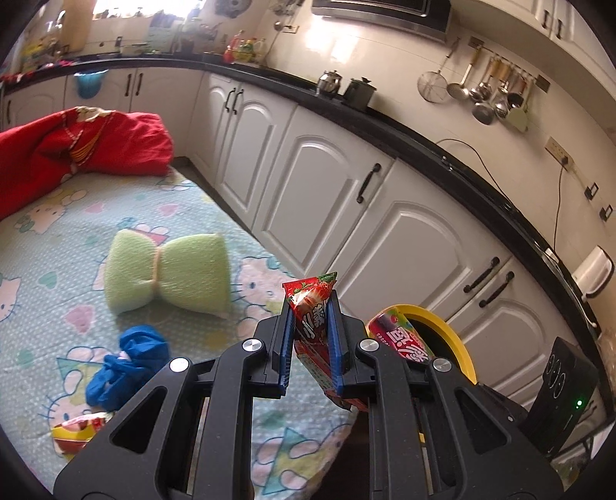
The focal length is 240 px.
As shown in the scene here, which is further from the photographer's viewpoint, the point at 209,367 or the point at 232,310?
the point at 232,310

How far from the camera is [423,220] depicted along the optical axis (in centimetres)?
55.4

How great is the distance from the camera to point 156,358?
5.51 inches

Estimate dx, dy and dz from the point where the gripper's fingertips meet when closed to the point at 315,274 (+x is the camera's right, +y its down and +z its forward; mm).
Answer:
(31, 71, 726)

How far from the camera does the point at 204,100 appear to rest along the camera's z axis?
106.7cm

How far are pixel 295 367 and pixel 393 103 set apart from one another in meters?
1.211

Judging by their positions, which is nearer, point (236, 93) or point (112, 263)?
point (112, 263)

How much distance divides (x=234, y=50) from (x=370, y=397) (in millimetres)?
1810

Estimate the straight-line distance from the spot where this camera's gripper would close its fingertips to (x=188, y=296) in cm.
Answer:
12.1

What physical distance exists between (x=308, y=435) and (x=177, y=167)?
158.4 cm

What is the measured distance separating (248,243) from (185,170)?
132.7 cm

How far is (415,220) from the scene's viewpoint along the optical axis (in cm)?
56.8

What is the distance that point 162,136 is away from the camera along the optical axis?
339 mm

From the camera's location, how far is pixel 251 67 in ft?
2.721

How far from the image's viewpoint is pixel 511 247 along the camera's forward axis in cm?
40.5

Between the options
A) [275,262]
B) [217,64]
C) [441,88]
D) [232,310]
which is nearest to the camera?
[232,310]

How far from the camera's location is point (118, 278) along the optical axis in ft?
0.530

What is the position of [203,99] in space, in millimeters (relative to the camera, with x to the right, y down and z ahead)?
(-592, -828, 1072)

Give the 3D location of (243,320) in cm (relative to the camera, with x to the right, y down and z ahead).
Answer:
(-6.5, 7.6, 22.6)

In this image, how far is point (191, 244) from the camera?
0.210 meters

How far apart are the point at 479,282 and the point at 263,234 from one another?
32.31 inches

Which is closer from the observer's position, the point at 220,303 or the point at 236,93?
the point at 220,303

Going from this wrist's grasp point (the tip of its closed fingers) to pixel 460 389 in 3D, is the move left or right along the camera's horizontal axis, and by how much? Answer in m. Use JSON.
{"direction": "right", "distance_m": 0.047}

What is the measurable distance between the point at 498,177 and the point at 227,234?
1.090 meters

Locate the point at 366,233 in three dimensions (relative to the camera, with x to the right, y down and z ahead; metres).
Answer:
(0.171, -0.035, 0.676)

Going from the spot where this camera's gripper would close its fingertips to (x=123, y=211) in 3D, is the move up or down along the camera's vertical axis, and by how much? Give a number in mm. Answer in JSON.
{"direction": "up", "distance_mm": 80}

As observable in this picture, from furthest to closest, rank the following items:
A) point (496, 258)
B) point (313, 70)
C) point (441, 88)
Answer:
point (313, 70)
point (441, 88)
point (496, 258)
